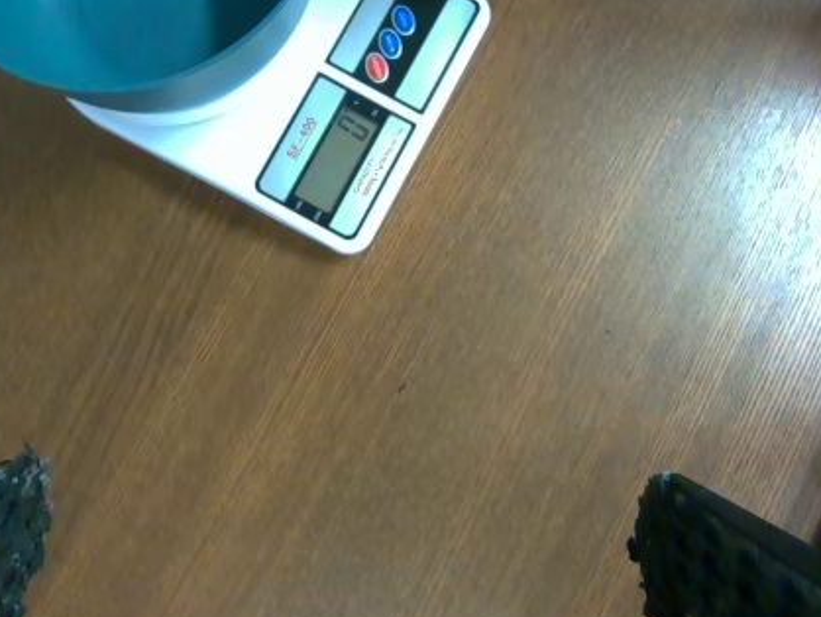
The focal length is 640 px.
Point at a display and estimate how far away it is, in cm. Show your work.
Location: (348, 136)
Endpoints: (312, 203), (361, 115)
Span in the image = √((361 - 312)² + (203 - 115)²) = 101 px
True span ≈ 5.1 cm
Distance from the camera = focal length × true span / span in the image = 640 × 5.1 / 101 = 32.3 cm
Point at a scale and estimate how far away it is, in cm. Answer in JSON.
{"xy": [305, 144], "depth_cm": 31.5}
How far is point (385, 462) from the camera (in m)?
0.309
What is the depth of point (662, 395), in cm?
30.8
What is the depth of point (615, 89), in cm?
33.4
